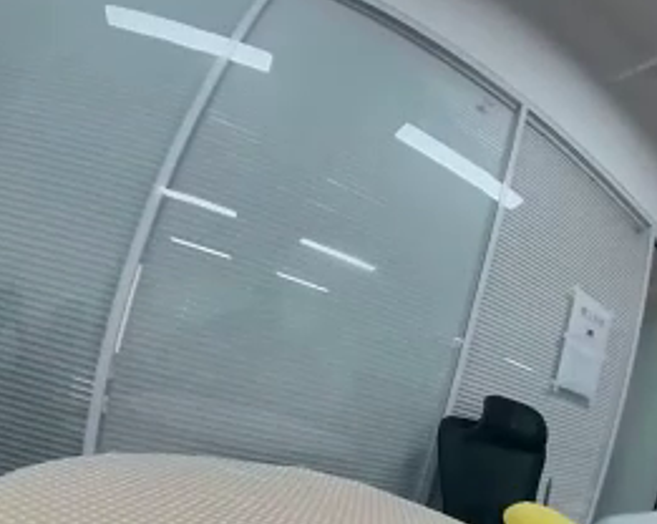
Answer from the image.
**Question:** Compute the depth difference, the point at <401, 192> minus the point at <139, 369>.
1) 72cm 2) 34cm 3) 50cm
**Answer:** 2) 34cm

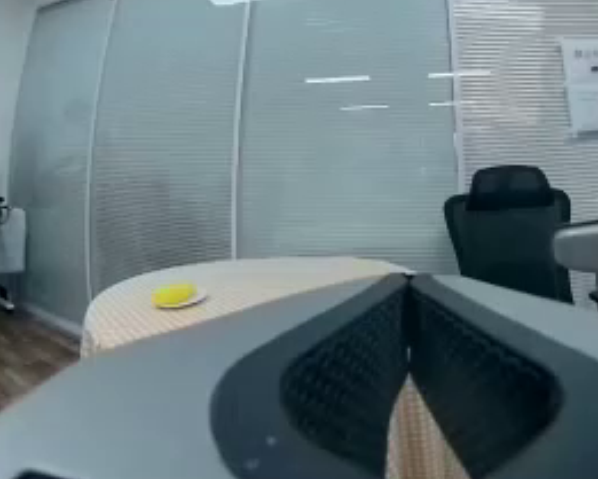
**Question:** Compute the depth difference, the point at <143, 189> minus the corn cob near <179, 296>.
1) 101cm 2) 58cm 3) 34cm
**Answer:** 1) 101cm

